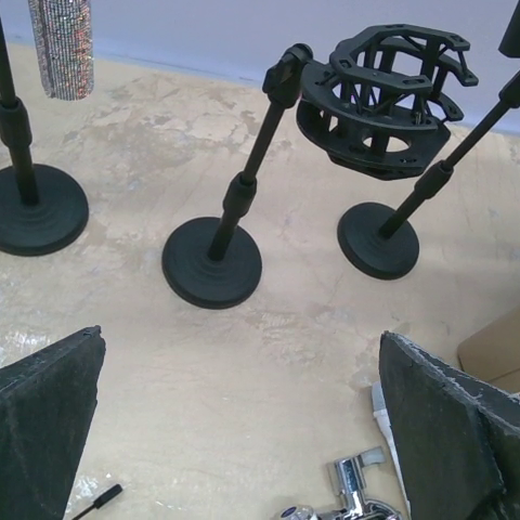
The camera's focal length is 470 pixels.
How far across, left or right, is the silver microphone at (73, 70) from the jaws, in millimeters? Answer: left 132 mm
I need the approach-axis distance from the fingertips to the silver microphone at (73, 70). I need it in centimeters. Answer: 24.8 cm
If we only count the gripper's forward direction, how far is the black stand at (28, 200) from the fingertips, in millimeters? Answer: 276 mm
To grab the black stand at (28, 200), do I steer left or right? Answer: left
